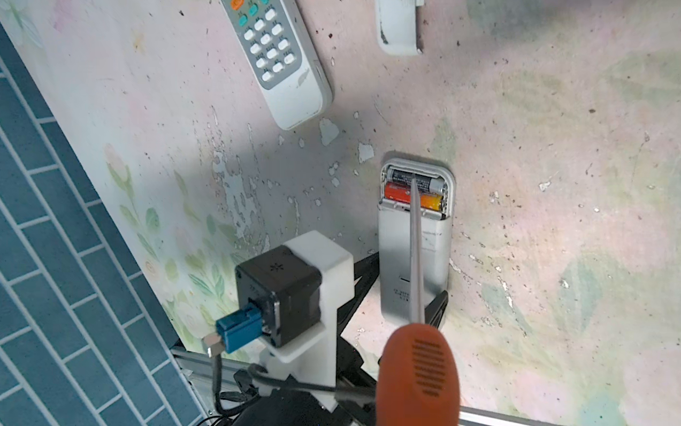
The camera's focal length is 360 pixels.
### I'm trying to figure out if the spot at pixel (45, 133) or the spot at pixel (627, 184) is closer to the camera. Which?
the spot at pixel (627, 184)

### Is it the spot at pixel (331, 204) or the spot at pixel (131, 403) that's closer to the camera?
the spot at pixel (331, 204)

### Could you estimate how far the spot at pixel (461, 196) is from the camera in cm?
approximately 23.5 centimetres

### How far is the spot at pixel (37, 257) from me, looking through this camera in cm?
approximately 62.6 centimetres

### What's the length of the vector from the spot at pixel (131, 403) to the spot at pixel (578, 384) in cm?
approximately 70.7 centimetres

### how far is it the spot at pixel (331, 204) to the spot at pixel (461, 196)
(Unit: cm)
approximately 12.1 centimetres

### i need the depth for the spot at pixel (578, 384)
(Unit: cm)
approximately 22.4 centimetres

